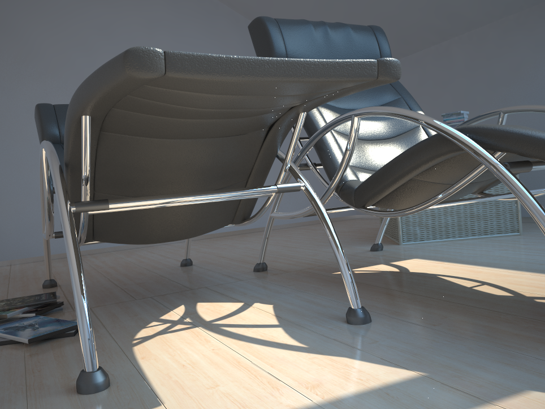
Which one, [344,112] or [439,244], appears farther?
[439,244]

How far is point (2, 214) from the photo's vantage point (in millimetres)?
3951

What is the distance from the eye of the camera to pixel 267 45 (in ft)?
7.69

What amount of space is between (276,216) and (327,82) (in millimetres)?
1325

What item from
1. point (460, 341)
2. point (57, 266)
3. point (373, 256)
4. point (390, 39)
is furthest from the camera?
point (390, 39)

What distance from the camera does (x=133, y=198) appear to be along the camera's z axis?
1.44m

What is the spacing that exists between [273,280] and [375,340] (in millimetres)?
1006

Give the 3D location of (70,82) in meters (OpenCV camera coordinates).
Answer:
(-1.68, -1.02, 4.19)

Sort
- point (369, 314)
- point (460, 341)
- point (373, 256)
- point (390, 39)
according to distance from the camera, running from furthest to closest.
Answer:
point (390, 39) → point (373, 256) → point (369, 314) → point (460, 341)

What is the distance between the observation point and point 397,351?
122 centimetres

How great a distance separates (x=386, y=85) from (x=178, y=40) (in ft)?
8.82

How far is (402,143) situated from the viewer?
2.29 m

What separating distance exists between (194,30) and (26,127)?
5.68 feet

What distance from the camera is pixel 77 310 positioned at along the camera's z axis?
1193 mm

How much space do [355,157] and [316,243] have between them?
154cm

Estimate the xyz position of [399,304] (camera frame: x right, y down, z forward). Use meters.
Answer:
(0.42, 0.33, 1.66)

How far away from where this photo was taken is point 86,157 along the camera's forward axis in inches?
52.6

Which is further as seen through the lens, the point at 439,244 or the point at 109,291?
the point at 439,244

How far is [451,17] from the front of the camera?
3870 millimetres

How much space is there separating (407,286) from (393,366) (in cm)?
84

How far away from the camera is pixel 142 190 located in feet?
5.42

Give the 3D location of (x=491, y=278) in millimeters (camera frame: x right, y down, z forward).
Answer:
(842, 285, 1923)

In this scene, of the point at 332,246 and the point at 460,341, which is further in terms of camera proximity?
the point at 332,246
